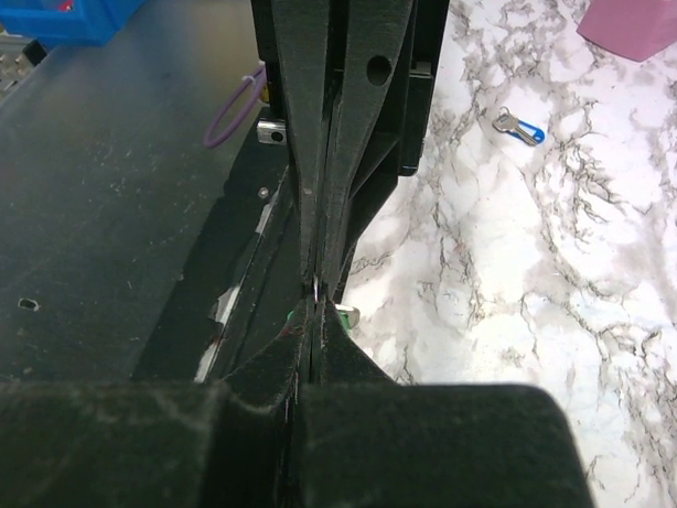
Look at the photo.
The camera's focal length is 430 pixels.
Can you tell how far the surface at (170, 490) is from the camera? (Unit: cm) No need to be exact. I'd estimate 3 centimeters.
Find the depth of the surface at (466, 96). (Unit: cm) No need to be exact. Around 50 centimeters.
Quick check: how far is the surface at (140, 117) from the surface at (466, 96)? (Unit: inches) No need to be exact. Straight line: 16 inches.
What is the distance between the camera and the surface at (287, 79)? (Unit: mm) Close to 148 millimeters.
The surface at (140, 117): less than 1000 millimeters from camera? Yep
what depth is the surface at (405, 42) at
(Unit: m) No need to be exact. It's 0.15 meters away.
